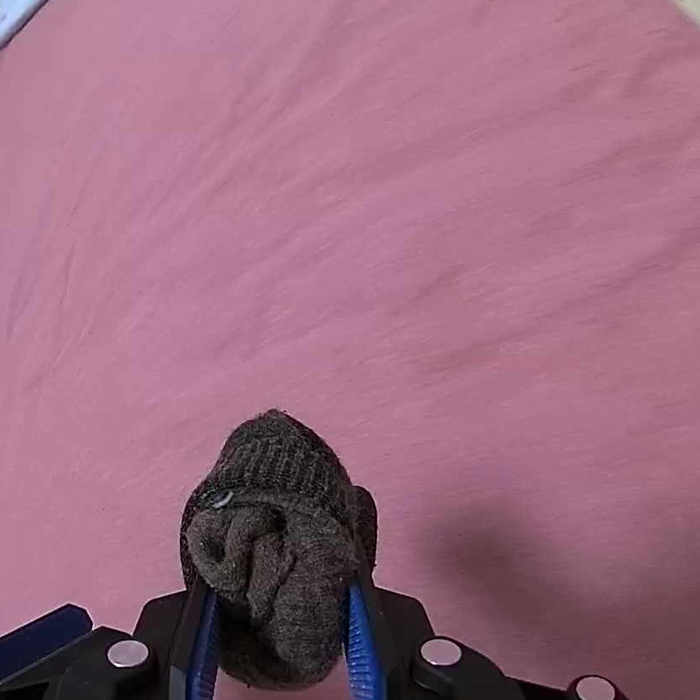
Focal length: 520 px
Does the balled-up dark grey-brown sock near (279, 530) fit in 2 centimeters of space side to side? no
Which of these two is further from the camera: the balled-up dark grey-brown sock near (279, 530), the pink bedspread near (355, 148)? the pink bedspread
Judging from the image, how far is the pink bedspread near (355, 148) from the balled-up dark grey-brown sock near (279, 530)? 33 centimeters
